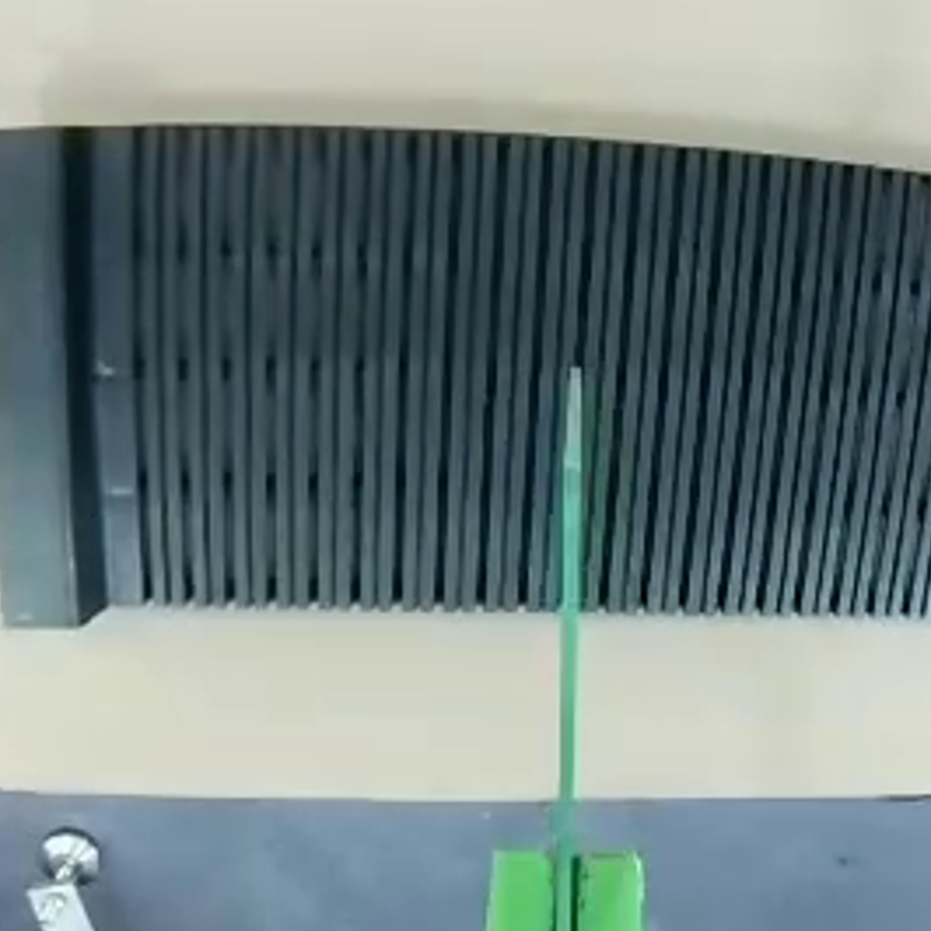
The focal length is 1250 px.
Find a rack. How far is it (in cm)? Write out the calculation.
Pixel: (330, 383)
Edges: (615, 612), (620, 140)
Apparent size = √((620 − 615)² + (612 − 140)²) = 472 px
Real size ≈ 17.9 cm
Distance from the camera = focal length × real size ÷ apparent size = 1250 × 17.9 ÷ 472 = 47.4 cm
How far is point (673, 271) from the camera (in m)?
0.44
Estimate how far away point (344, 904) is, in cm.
157.0
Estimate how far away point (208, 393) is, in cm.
43.7
